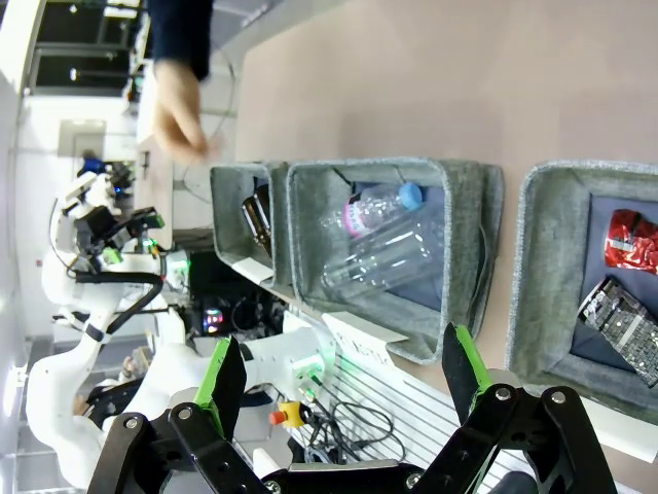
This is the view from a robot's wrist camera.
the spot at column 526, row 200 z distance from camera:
0.274 meters
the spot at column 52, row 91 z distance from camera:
4.010 meters
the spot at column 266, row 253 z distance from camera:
0.838 meters
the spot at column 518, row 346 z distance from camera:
0.319 meters
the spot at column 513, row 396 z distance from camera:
0.092 meters
